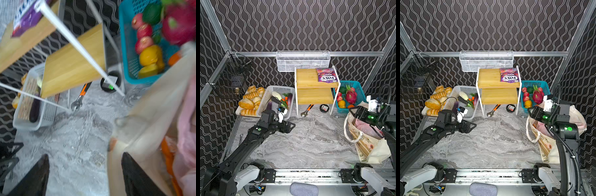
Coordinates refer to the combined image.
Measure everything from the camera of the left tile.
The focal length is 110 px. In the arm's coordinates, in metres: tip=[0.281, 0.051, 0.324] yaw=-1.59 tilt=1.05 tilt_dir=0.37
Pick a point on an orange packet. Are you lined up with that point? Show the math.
Orange packet: at (169, 160)
Where the gripper would land, going straight down: (111, 157)
Offset right in the picture: about 0.061 m
Offset up in the picture: about -0.006 m
Picture right, in the arm's axes = (cos(yaw), sin(yaw)) = (cos(-1.59), sin(-1.59)) = (-0.019, -1.000)
Picture up, in the arm's axes = (-sin(yaw), cos(yaw)) = (1.000, -0.019)
Move = offset right * picture right + offset up * picture up = 0.061 * (-0.019, -1.000) + (-0.006) * (1.000, -0.019) = (-0.007, -0.061) m
Target = tip + move = (0.281, 0.051) + (-0.007, -0.061) = (0.274, -0.010) m
Length of the move = sqrt((-0.007)^2 + (-0.061)^2) = 0.061 m
Lined up (within 0.02 m)? 0.061 >= 0.02, so no
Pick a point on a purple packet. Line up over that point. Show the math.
Purple packet: at (29, 22)
Where the gripper would land, going straight down: (111, 157)
Offset right in the picture: about -0.102 m
Offset up in the picture: about 0.216 m
Picture right, in the arm's axes = (cos(yaw), sin(yaw)) = (cos(-1.59), sin(-1.59)) = (-0.019, -1.000)
Picture up, in the arm's axes = (-sin(yaw), cos(yaw)) = (1.000, -0.019)
Move = offset right * picture right + offset up * picture up = -0.102 * (-0.019, -1.000) + 0.216 * (1.000, -0.019) = (0.218, 0.098) m
Target = tip + move = (0.281, 0.051) + (0.218, 0.098) = (0.499, 0.149) m
Length of the move = sqrt(0.218^2 + 0.098^2) = 0.239 m
Lined up already (within 0.02 m)? 0.239 >= 0.02, so no
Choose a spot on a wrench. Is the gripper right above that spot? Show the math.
Wrench: at (78, 101)
Where the gripper would land, going straight down: (111, 157)
Offset right in the picture: about -0.231 m
Offset up in the picture: about 0.218 m
Picture right, in the arm's axes = (cos(yaw), sin(yaw)) = (cos(-1.59), sin(-1.59)) = (-0.019, -1.000)
Picture up, in the arm's axes = (-sin(yaw), cos(yaw)) = (1.000, -0.019)
Move = offset right * picture right + offset up * picture up = -0.231 * (-0.019, -1.000) + 0.218 * (1.000, -0.019) = (0.222, 0.227) m
Target = tip + move = (0.281, 0.051) + (0.222, 0.227) = (0.503, 0.278) m
Length of the move = sqrt(0.222^2 + 0.227^2) = 0.318 m
Lined up (within 0.02 m)? 0.318 >= 0.02, so no
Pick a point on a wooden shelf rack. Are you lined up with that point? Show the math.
Wooden shelf rack: at (70, 66)
Where the gripper would land, going straight down: (111, 157)
Offset right in the picture: about -0.154 m
Offset up in the picture: about 0.271 m
Picture right, in the arm's axes = (cos(yaw), sin(yaw)) = (cos(-1.59), sin(-1.59)) = (-0.019, -1.000)
Picture up, in the arm's axes = (-sin(yaw), cos(yaw)) = (1.000, -0.019)
Move = offset right * picture right + offset up * picture up = -0.154 * (-0.019, -1.000) + 0.271 * (1.000, -0.019) = (0.274, 0.149) m
Target = tip + move = (0.281, 0.051) + (0.274, 0.149) = (0.555, 0.200) m
Length of the move = sqrt(0.274^2 + 0.149^2) = 0.312 m
Lined up (within 0.02 m)? 0.312 >= 0.02, so no
